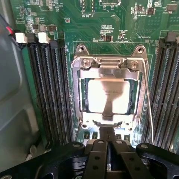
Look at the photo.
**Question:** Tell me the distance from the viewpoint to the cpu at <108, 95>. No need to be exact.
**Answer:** 6 inches

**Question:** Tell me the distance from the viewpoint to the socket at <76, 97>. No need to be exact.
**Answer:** 7 inches

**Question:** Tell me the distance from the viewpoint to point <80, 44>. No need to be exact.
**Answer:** 6 inches

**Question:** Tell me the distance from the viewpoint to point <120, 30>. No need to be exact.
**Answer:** 5 inches

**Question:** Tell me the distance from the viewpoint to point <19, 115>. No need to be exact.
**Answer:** 6 inches

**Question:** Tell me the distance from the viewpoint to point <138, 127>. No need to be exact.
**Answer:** 7 inches

